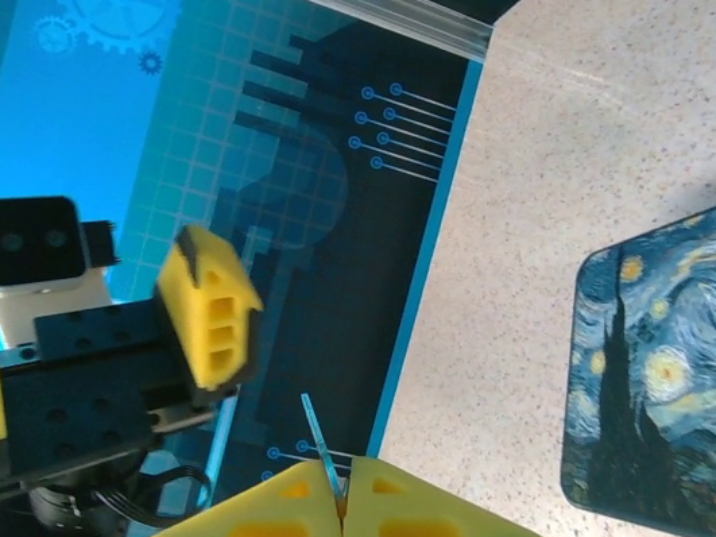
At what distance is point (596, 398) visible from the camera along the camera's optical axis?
0.827 ft

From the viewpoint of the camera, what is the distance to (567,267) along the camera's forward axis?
42.9 cm

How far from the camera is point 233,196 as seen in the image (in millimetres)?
733

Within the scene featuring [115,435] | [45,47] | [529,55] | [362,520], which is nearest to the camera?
[362,520]

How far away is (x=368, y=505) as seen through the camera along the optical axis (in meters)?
0.07

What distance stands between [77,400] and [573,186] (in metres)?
0.40

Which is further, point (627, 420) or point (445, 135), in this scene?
point (445, 135)

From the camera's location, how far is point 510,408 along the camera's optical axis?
0.45 m

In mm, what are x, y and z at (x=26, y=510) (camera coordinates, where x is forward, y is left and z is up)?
(269, 179, -131)

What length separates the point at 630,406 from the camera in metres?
0.23

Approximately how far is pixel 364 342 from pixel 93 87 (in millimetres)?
508

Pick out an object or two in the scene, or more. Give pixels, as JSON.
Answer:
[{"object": "key", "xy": [322, 456]}]

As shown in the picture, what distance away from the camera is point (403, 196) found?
791 millimetres

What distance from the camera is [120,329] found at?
0.758ft

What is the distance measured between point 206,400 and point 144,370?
3.4 cm

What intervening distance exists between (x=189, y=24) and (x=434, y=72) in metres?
0.35

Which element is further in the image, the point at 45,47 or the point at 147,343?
the point at 45,47

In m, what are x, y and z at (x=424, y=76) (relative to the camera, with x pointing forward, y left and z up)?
(0.793, -0.096, 0.282)
